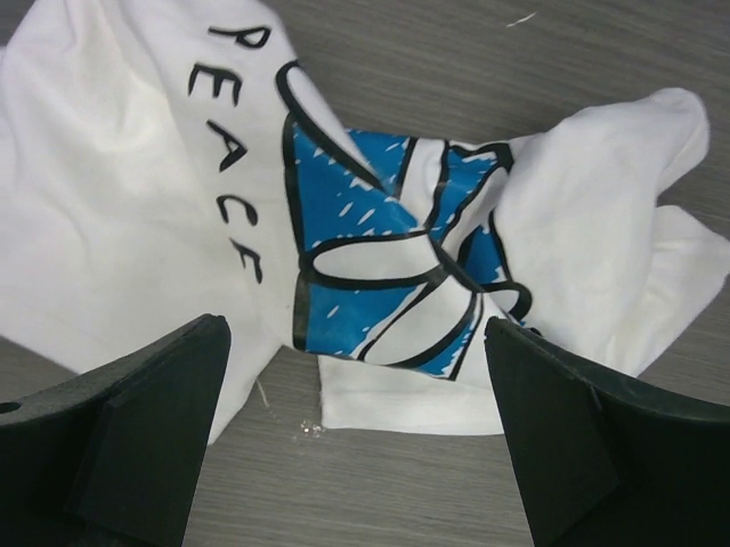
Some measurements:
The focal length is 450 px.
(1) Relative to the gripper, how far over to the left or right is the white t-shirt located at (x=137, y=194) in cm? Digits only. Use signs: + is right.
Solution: -12.1
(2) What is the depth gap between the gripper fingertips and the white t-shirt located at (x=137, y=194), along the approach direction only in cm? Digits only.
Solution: 11.0
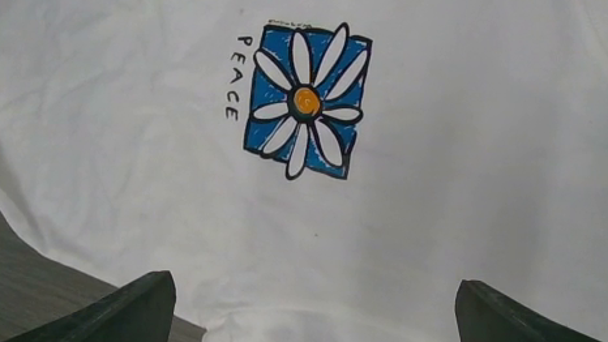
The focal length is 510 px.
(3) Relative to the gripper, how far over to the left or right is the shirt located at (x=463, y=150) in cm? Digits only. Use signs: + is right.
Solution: 7.1
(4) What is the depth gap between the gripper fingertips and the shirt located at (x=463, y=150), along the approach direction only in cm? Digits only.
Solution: 10.5
